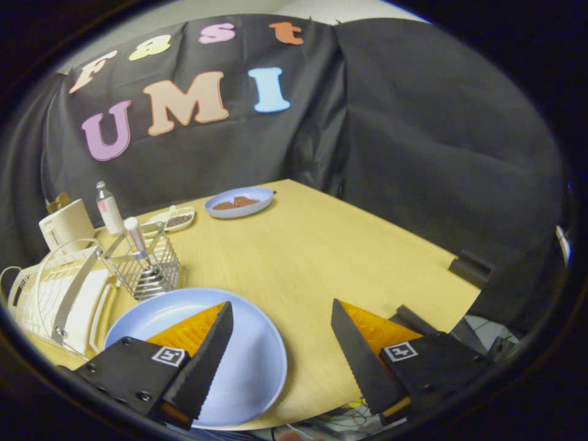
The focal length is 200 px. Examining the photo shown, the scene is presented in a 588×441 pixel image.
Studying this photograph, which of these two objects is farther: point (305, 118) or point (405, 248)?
point (305, 118)

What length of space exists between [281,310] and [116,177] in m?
1.00

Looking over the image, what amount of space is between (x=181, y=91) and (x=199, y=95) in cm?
10.1

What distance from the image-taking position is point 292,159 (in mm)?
910

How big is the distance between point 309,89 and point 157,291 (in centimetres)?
103.5

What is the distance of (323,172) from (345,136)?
261 millimetres

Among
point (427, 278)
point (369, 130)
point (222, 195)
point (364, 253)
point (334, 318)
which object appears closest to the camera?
point (334, 318)

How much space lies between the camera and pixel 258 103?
0.77 metres

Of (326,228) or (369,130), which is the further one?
(369,130)

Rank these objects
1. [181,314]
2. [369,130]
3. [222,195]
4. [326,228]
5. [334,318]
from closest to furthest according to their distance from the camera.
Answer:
1. [334,318]
2. [181,314]
3. [326,228]
4. [222,195]
5. [369,130]

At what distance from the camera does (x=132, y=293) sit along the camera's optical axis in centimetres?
20.0

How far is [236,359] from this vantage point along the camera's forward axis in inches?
5.74

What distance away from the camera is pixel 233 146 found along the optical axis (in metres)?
0.82

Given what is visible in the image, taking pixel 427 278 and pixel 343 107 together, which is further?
pixel 343 107

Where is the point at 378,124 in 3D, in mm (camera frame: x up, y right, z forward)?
(513, 396, 766)

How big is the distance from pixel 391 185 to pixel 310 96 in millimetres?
609

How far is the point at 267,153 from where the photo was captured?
0.86 m

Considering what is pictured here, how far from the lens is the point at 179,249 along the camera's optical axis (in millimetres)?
357

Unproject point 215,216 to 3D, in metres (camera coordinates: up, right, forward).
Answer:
(0.013, -0.197, 0.480)

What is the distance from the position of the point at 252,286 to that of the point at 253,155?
0.75 metres

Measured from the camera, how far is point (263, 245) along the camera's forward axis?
14.17 inches

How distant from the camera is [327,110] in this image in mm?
836

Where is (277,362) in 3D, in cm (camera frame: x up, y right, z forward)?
(-14.5, -1.2, 13.5)
